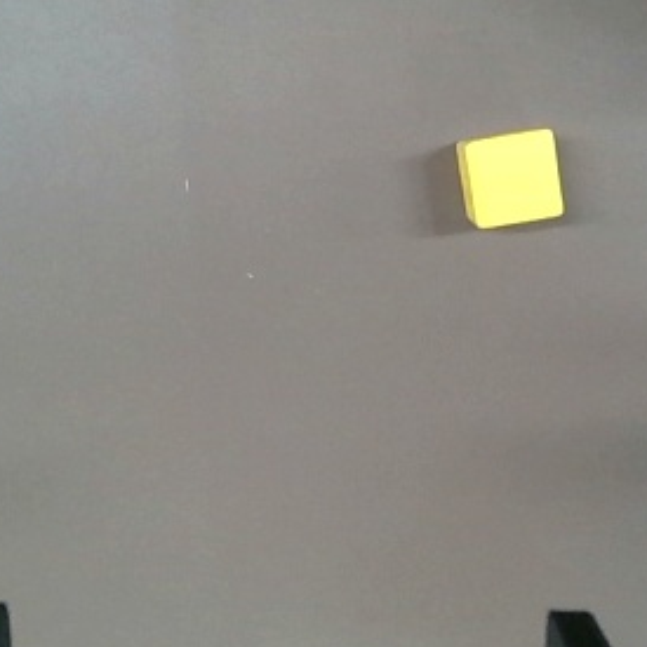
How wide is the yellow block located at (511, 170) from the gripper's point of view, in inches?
2.2
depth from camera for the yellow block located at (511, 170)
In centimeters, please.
50.9
